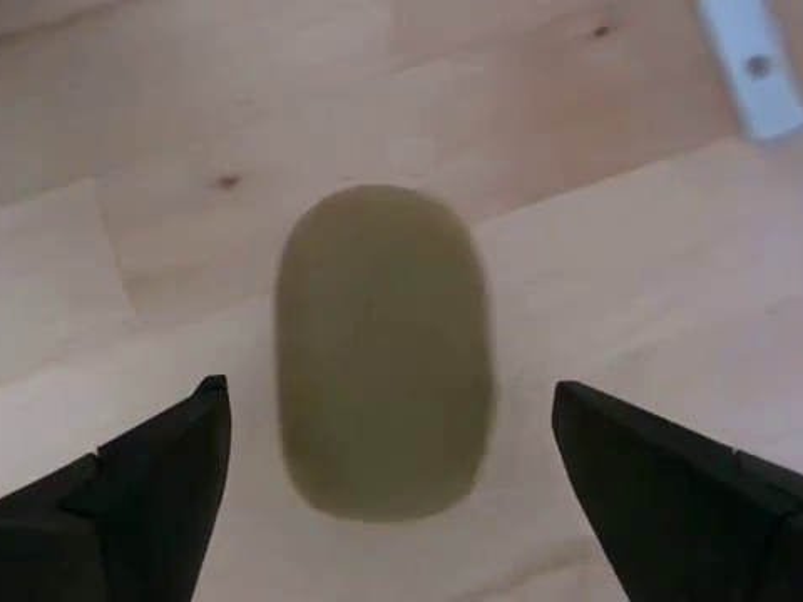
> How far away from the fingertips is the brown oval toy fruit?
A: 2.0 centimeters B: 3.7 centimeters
B
